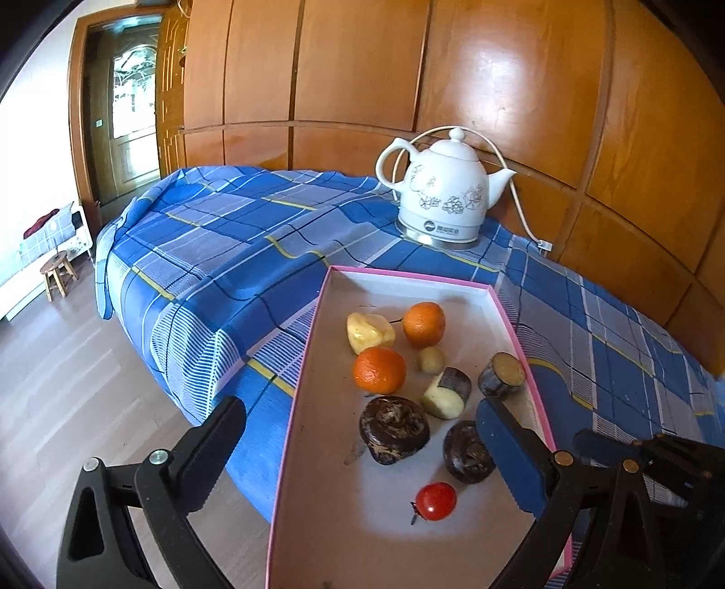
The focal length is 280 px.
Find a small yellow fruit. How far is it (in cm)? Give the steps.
Position in the image: (371, 330)
Endpoints: (347, 335), (390, 324)
Size in pixels = √((390 - 347)² + (335 - 324)²) = 44 px
Physical size ≈ 3.8 cm
Distance from the camera = focal length × physical size / size in pixels = 280 × 3.8 / 44 = 24.2 cm
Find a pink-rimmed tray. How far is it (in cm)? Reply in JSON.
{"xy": [343, 530], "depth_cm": 13.3}
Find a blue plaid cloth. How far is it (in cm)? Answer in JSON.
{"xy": [210, 271], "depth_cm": 32.1}
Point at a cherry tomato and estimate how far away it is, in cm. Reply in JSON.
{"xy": [436, 499], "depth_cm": 13.4}
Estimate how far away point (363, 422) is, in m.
0.173
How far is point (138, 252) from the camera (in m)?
0.360
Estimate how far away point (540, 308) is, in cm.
32.9
